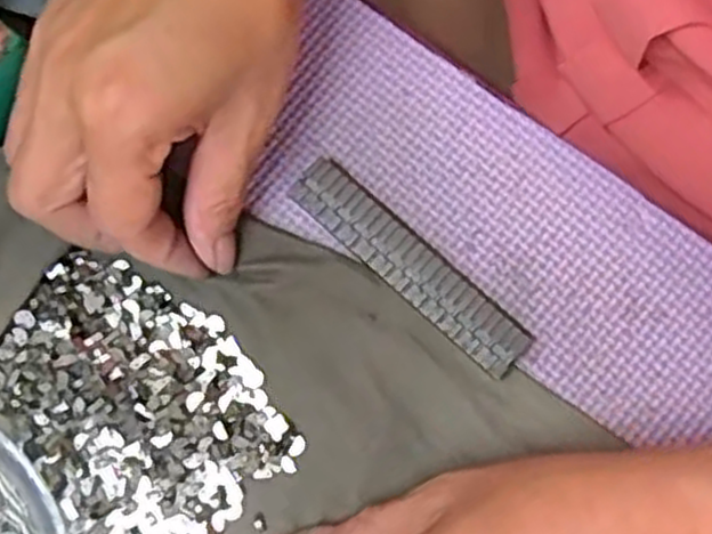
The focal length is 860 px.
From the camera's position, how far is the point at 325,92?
31.9 centimetres

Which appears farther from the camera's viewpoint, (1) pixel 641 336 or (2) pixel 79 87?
(1) pixel 641 336

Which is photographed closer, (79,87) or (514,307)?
(79,87)

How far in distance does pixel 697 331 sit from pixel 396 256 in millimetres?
108

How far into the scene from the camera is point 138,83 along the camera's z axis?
24.3 cm

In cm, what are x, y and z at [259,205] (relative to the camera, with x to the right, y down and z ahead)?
(-3.4, -2.2, 31.4)

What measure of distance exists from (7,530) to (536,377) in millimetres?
186

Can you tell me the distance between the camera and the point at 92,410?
0.294 metres

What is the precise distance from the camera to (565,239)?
30.2 cm

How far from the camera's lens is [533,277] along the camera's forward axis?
0.302 metres

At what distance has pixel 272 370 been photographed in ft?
0.993

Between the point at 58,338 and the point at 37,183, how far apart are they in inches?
2.34

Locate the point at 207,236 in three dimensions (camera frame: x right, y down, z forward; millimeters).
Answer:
(-49, -10, 291)

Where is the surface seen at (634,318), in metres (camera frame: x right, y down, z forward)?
(0.098, 0.018, 0.296)

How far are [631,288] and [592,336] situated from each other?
0.022 meters

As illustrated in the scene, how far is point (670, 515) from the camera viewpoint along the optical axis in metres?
0.231

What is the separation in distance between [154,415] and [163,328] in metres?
0.031

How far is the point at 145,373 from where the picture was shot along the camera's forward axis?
29.9 centimetres

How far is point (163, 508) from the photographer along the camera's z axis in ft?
0.982

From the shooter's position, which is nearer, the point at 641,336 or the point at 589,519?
the point at 589,519

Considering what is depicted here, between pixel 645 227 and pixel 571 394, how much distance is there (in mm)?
64
